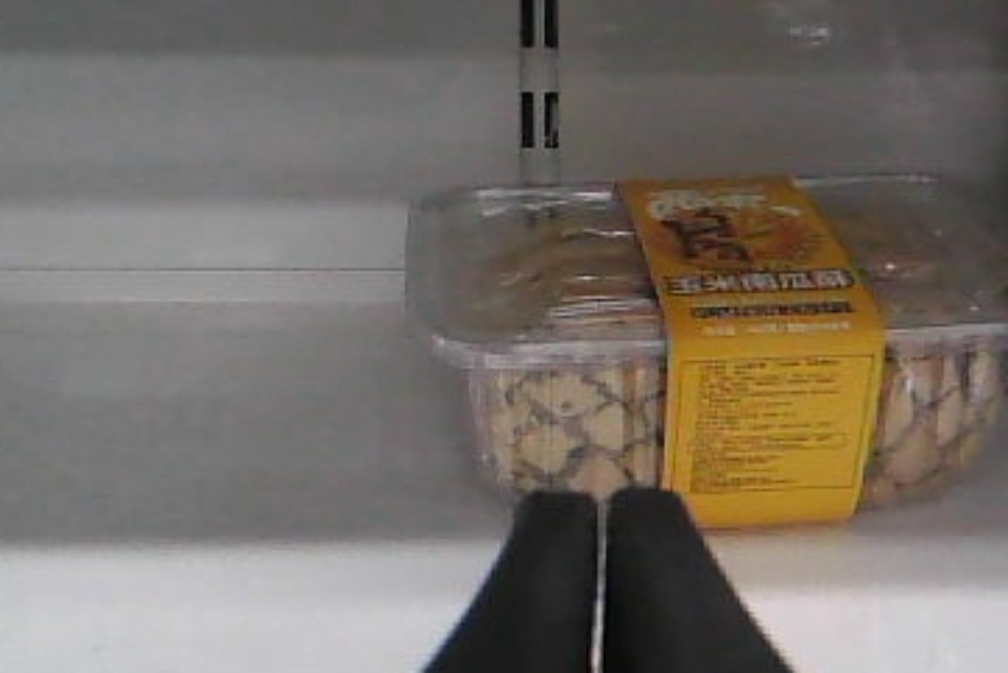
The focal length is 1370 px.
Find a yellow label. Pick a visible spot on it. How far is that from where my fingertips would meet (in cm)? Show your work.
Where the fingertips would meet: pixel (610, 590), depth: about 12.0 cm
Yellow label: pixel (777, 330), depth: about 45.4 cm
Forward = object depth - fingertip depth = 45.4 - 12.0 = 33.4 cm
Right of the fingertips: about 5.5 cm
Down from the fingertips: about -0.3 cm
Total distance = sqrt(forward^2 + right^2 + down^2) = sqrt(33.4^2 + 5.5^2 + (-0.3)^2) = 33.9 cm
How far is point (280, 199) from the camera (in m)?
0.660
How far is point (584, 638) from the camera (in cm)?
9.1
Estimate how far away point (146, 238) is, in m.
0.667
